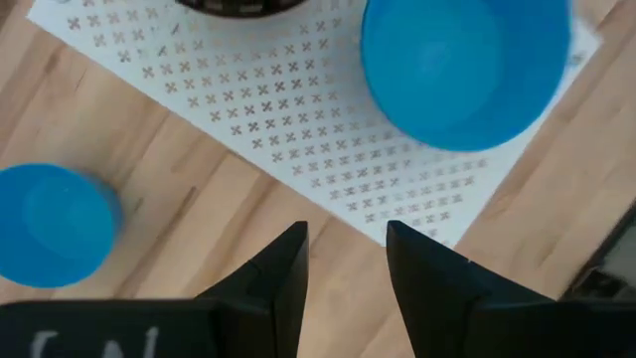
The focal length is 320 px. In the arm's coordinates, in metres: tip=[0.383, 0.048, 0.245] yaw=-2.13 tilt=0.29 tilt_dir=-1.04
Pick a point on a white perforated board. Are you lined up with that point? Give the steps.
White perforated board: at (259, 79)
Where the gripper would land: (312, 193)
Error right in the image ≈ -0.034 m
Error up in the image ≈ 0.078 m
Image right, in the arm's axes = (cos(yaw), sin(yaw)) = (cos(-2.13), sin(-2.13)) = (-0.531, -0.848)
Image up, in the arm's axes = (-sin(yaw), cos(yaw)) = (0.848, -0.531)
Move = error right × image right + error up × image up = -0.034 × (-0.531, -0.848) + 0.078 × (0.848, -0.531) = (0.084, -0.013) m
New position = tip + move = (0.383, 0.048) + (0.084, -0.013) = (0.467, 0.035) m
Length of the move = √(0.084² + (-0.013)²) = 0.085 m
Lined up (within 0.02 m)? 0.085 ≥ 0.02, so no
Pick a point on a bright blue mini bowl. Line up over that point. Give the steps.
Bright blue mini bowl: at (464, 58)
Where the gripper would land: (312, 193)
Error right in the image ≈ 0.100 m
Error up in the image ≈ 0.092 m
Image right, in the arm's axes = (cos(yaw), sin(yaw)) = (cos(-2.13), sin(-2.13)) = (-0.531, -0.848)
Image up, in the arm's axes = (-sin(yaw), cos(yaw)) = (0.848, -0.531)
Move = error right × image right + error up × image up = 0.100 × (-0.531, -0.848) + 0.092 × (0.848, -0.531) = (0.025, -0.134) m
New position = tip + move = (0.383, 0.048) + (0.025, -0.134) = (0.408, -0.086) m
Length of the move = √(0.025² + (-0.134)²) = 0.136 m
Lined up already (within 0.02 m)? 0.136 ≥ 0.02, so no
